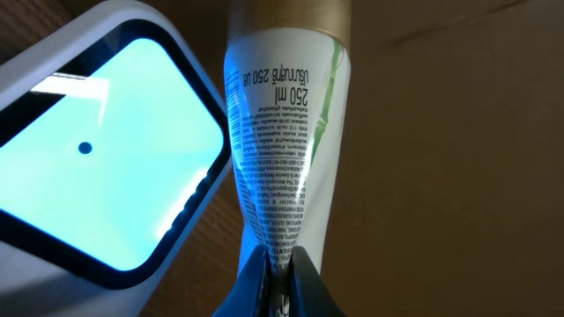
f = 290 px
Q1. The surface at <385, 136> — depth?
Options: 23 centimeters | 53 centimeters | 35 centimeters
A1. 23 centimeters

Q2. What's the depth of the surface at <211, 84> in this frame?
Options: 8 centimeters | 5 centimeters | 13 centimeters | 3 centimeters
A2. 13 centimeters

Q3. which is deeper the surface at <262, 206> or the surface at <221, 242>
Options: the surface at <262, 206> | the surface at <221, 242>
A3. the surface at <221, 242>

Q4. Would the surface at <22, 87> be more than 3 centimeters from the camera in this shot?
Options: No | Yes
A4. Yes

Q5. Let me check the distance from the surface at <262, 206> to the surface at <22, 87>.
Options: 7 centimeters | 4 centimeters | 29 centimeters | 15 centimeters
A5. 7 centimeters

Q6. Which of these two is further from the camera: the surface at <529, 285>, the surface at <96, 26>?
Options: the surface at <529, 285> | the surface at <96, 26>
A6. the surface at <529, 285>

